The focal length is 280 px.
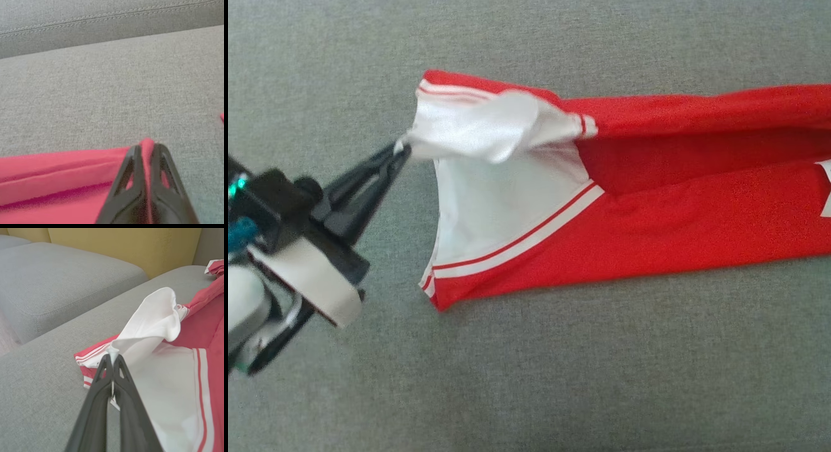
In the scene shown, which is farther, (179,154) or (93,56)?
(93,56)

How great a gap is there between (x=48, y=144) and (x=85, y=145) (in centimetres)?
2.7

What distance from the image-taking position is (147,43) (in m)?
0.284

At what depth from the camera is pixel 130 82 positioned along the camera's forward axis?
0.227 meters

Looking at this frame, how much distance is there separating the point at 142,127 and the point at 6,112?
0.373ft

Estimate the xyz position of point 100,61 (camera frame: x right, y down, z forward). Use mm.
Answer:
(-10, -48, 269)

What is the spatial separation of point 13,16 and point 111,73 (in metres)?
0.289

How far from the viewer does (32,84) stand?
0.258m

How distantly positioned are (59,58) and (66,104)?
88mm

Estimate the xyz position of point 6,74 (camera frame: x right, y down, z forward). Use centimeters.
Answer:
(-10.2, -3.6, 28.6)

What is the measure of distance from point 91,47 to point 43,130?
0.138 metres

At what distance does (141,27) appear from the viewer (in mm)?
414

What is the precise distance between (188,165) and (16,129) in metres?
0.129

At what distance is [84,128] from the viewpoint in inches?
7.79

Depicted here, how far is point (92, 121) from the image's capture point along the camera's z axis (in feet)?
0.658

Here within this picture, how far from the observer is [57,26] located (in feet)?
1.436

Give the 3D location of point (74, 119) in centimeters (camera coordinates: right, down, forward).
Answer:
(-2.7, 0.6, 20.7)

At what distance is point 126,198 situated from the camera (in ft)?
0.255

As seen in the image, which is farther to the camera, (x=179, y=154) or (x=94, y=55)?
(x=94, y=55)

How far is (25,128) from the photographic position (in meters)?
0.211
